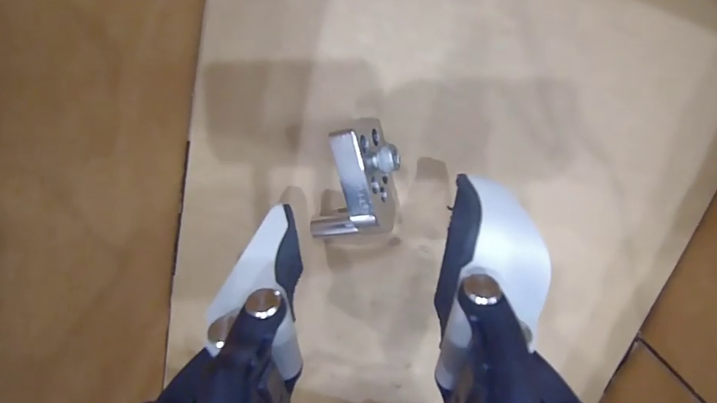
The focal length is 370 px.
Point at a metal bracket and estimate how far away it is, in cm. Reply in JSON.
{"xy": [363, 184], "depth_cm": 12.7}
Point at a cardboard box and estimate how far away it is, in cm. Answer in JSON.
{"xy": [51, 46], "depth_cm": 7.9}
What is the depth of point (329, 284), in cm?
16.8
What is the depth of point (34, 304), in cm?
9.4
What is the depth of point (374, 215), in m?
0.131
